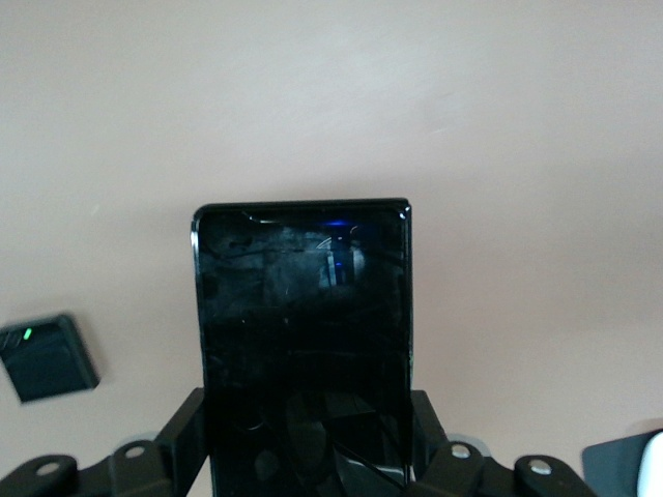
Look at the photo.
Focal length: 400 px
Answer this for the image: the surface at x=570, y=23 closer to the camera than the long slim black slab phone seen at x=303, y=342? No
Answer this for the image: the surface at x=280, y=437 closer to the camera than the surface at x=40, y=267? Yes
Answer this for the image: the surface at x=392, y=309 closer to the camera than the surface at x=397, y=78? Yes
Answer this for the image: the surface at x=456, y=304 closer to the camera than the surface at x=289, y=260? No
